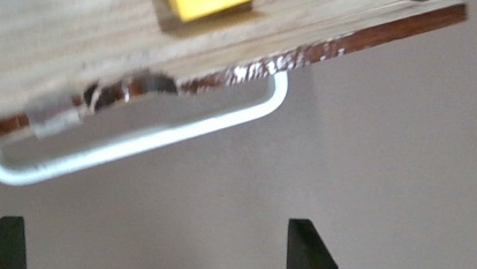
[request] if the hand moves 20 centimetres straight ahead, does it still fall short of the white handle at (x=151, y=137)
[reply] no
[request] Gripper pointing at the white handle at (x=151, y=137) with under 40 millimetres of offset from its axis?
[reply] yes
